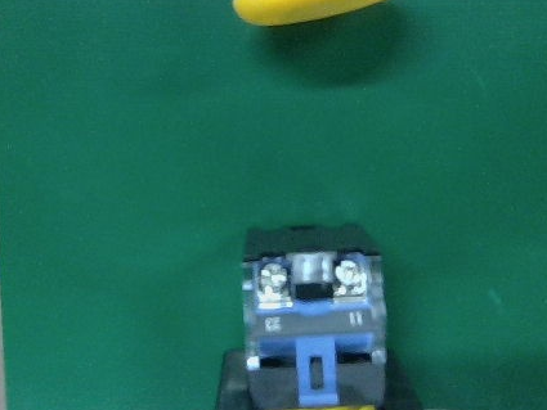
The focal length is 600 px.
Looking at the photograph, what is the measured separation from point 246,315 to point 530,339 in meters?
0.08

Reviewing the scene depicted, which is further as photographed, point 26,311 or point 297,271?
point 26,311

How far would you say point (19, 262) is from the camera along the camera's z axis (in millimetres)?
155

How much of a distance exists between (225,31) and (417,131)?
0.05 m

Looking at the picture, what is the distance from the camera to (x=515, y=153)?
0.15m

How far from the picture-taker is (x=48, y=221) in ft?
0.50

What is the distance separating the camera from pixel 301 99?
0.15 m

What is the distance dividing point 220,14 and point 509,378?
119 mm

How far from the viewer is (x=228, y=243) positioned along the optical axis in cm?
15.4

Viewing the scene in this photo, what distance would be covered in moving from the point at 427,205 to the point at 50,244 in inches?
3.80

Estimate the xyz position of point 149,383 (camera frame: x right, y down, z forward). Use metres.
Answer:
(-0.033, 0.047, 0.161)

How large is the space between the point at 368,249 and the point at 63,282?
7.9 cm

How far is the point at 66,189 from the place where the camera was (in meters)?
0.15

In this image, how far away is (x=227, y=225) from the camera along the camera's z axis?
0.501 ft

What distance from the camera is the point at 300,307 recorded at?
131 mm

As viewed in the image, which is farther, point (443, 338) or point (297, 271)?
point (443, 338)

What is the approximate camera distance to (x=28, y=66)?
0.477 feet

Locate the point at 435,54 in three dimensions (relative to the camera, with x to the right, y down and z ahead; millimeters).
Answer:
(39, -37, 144)

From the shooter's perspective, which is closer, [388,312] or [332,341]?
[332,341]

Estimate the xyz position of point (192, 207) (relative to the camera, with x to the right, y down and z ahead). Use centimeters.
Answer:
(-2.1, 0.1, 15.2)

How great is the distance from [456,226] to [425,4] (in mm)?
55
